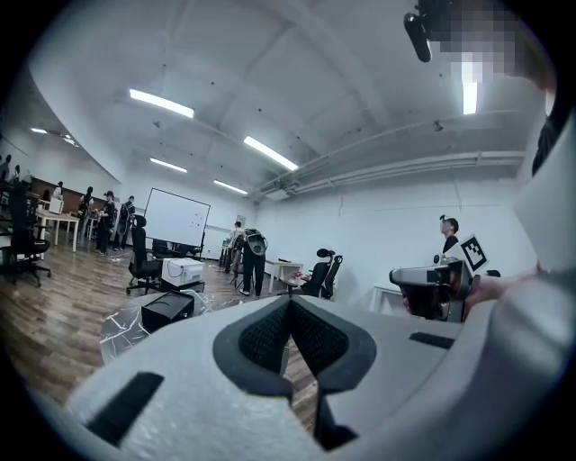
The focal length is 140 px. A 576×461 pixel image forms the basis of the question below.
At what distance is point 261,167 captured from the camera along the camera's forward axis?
4.133 meters

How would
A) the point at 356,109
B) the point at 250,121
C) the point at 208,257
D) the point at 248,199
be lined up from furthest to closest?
the point at 248,199, the point at 208,257, the point at 250,121, the point at 356,109

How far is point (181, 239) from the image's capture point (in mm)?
2255

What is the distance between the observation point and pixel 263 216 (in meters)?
5.954

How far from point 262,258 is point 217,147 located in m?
3.328

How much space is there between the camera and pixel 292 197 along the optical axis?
187.69 inches

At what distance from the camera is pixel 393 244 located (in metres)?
2.224

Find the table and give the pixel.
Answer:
(121, 329)

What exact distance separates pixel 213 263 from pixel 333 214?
466.4 centimetres

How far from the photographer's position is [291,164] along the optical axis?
8.971ft

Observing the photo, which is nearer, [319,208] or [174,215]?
[174,215]

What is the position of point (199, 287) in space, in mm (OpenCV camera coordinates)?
(-1159, 771, 1517)

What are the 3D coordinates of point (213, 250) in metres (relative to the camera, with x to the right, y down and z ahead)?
(-3.129, 0.923, 5.291)

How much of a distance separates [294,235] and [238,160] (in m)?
2.947

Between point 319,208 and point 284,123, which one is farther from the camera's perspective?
point 319,208

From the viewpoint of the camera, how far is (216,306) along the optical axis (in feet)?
2.274

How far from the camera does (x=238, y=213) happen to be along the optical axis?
5.830m

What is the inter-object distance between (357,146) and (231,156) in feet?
11.413
